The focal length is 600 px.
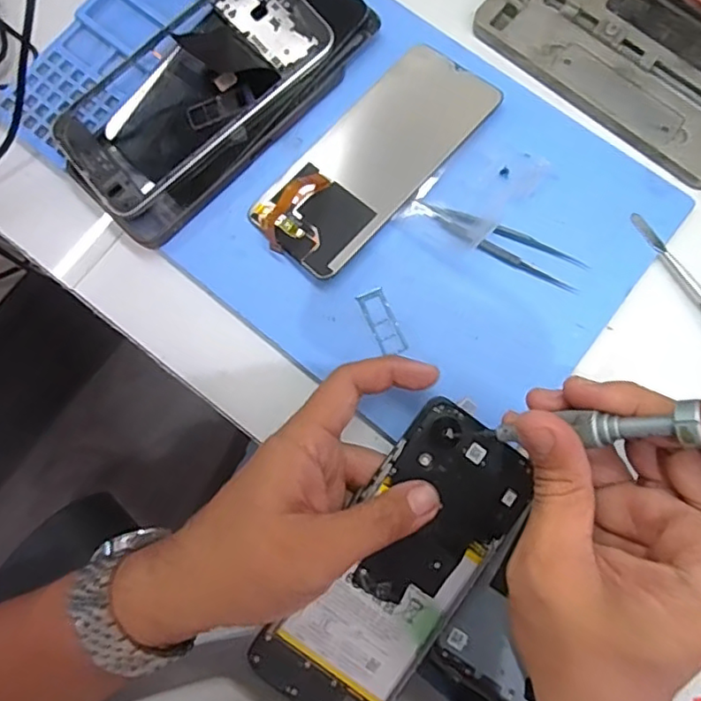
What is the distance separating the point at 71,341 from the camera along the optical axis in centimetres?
115.4

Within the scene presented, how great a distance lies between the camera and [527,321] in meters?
0.335

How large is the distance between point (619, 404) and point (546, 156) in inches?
7.12

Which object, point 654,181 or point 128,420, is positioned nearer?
point 654,181

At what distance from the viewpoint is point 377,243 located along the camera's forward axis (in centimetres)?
34.6

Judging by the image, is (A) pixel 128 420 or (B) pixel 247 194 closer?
(B) pixel 247 194

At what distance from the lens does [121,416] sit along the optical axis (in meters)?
1.190

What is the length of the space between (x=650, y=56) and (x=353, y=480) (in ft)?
1.012

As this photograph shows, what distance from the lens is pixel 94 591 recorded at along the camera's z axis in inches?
11.18

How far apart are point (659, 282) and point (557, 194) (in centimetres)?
7.8

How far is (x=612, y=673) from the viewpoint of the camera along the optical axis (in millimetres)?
208

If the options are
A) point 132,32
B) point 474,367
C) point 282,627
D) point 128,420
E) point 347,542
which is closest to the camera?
point 347,542

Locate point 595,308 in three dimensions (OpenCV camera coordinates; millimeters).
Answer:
(140, -24, 334)

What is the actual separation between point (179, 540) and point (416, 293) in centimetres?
17.6

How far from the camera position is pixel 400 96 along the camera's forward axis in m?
0.630

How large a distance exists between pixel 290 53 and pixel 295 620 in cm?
30.8

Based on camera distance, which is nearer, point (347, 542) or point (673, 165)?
point (347, 542)

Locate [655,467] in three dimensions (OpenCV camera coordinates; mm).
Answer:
(124, 47, 242)

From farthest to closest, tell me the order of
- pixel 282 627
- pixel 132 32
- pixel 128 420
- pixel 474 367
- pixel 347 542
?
pixel 128 420
pixel 132 32
pixel 474 367
pixel 282 627
pixel 347 542

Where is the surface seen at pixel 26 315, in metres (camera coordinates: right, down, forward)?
(-0.573, -0.065, 1.093)

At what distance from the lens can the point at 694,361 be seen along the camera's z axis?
33.2 cm

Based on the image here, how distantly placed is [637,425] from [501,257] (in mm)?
138

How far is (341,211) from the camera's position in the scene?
33.8 cm
